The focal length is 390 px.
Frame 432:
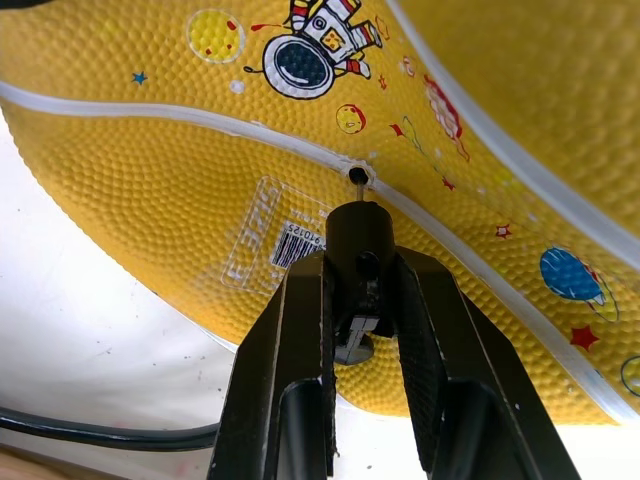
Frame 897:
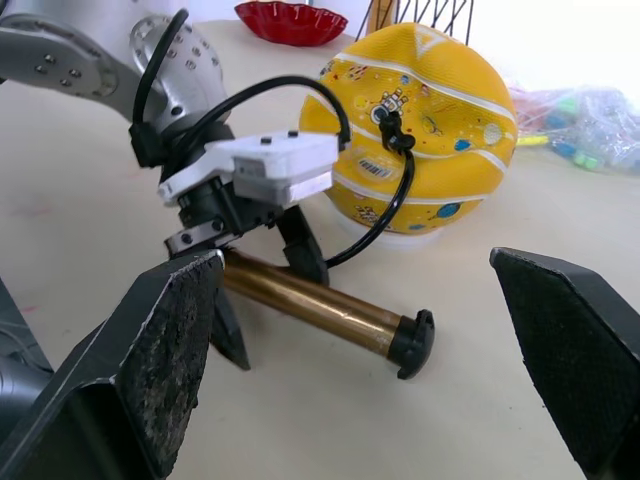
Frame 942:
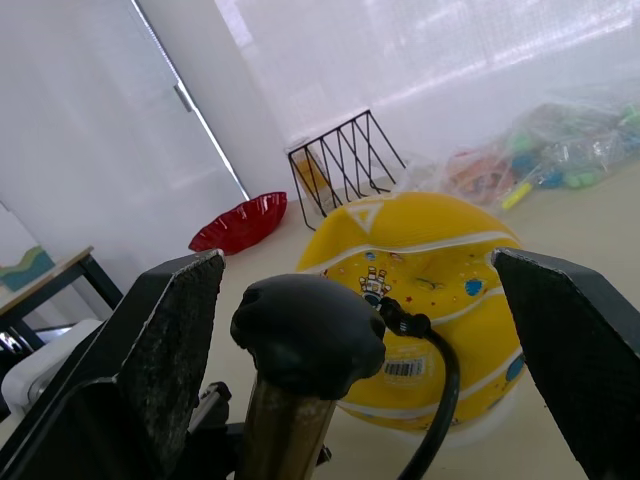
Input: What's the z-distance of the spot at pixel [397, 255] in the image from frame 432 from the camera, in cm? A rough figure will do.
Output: 9 centimeters
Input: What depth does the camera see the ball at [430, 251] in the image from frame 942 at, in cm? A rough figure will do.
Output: 25 centimeters
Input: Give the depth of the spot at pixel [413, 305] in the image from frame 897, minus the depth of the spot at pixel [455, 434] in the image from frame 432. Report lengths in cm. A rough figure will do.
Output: 23 centimeters
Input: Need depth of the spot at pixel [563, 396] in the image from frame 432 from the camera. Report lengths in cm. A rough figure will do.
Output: 9 centimeters
